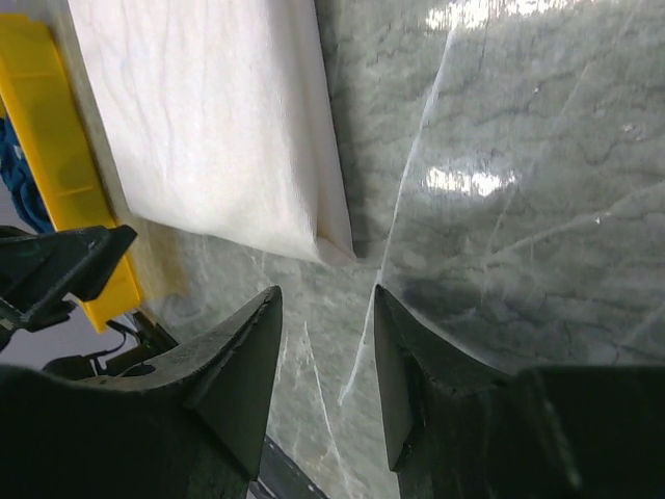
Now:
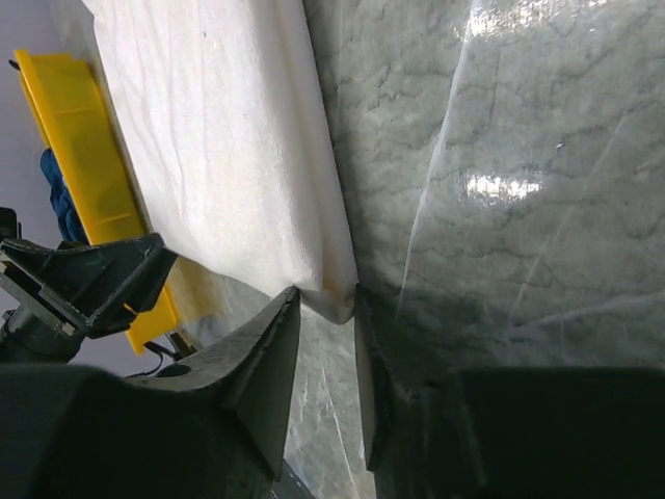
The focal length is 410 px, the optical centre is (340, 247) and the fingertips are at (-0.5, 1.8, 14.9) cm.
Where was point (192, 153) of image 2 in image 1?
[185, 109]
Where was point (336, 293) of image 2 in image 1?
[330, 240]
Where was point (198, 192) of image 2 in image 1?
[190, 149]
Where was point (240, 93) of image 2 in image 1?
[246, 45]
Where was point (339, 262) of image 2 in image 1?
[332, 210]
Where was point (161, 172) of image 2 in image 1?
[141, 135]
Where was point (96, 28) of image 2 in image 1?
out of view
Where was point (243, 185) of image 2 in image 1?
[243, 136]
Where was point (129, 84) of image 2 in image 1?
[107, 45]
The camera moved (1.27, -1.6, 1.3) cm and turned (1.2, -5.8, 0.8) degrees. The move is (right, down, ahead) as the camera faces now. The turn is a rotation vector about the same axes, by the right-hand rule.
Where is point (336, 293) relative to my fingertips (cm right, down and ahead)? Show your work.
Match in image 1: (330, 240)
Lens distortion: small
Without the rotation = (330, 240) rotated by (-1.2, 5.8, -0.8) degrees = (372, 248)
Shift in y = 248 - 293 = -45 px
Pixels from centre = 248 - 247 = 1 px
Depth = (focal length * move down - pixels from centre * move ahead) / shift = (410 * (-1.6) - 1 * 1.3) / (-45) = (-656 - 1.3) / (-45) = -657.3 / (-45) = 14.6 cm
Right of the camera = (x - centre x) * depth / focal length = (336 - 340) * 14.6 / 410 = -0.1 cm
Down from the camera = (y - centre y) * depth / focal length = (293 - 247) * 14.6 / 410 = 1.6 cm
Offset = (right, down, depth) - fingertips = (-0.1, 1.6, 14.6) - (-0.5, 1.8, 14.9) = (0.4, -0.2, -0.3) cm
Would closing now pinch that exact spot? yes
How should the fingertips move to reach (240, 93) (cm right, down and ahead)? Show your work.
Match in image 1: (246, 45)
Lens distortion: small
Without the rotation = (246, 45) rotated by (-1.2, 5.8, -0.8) degrees = (287, 60)
Shift in x = 287 - 240 = 47 px
Pixels from centre = 287 - 340 = -53 px
Depth = (focal length * move right - pixels from centre * move ahead) / shift = (410 * 1.27 - (-53) * 1.3) / 47 = (520.7 - (-68.9)) / 47 = 589.6 / 47 = 12.5 cm
Right of the camera = (x - centre x) * depth / focal length = (240 - 340) * 12.5 / 410 = -3.0 cm
Down from the camera = (y - centre y) * depth / focal length = (93 - 247) * 12.5 / 410 = -4.7 cm
Offset = (right, down, depth) - fingertips = (-3.0, -4.7, 12.5) - (-0.5, 1.8, 14.9) = (-2.5, -6.5, -2.4) cm
Would closing now pinch that exact spot? no
